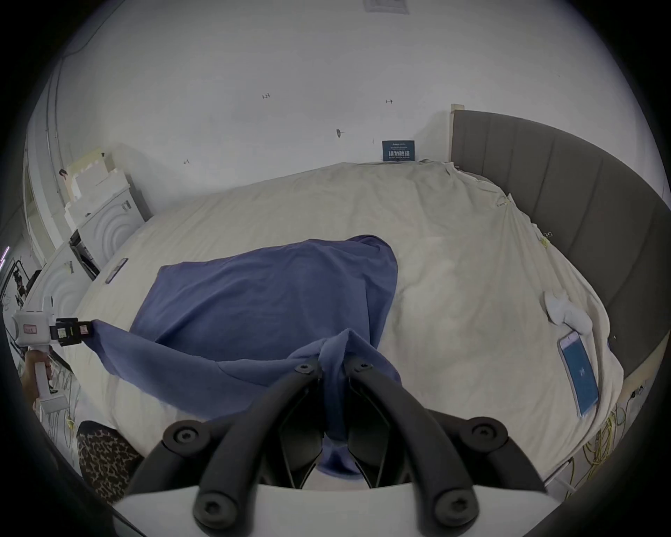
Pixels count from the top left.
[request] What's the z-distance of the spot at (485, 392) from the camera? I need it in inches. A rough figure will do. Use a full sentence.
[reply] The depth of the spot at (485, 392) is 7 in.
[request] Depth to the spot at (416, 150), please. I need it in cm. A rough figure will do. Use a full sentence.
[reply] The spot at (416, 150) appears at a camera distance of 91 cm.
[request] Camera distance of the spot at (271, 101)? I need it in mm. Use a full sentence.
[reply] The spot at (271, 101) has a depth from the camera of 749 mm.
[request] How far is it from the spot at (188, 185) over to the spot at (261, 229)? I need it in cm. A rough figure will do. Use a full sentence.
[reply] The distance separating the spot at (188, 185) and the spot at (261, 229) is roughly 106 cm.
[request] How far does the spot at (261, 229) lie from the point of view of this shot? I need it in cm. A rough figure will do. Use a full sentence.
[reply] The distance from the camera to the spot at (261, 229) is 53 cm.
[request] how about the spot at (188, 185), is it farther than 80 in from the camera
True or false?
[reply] False.
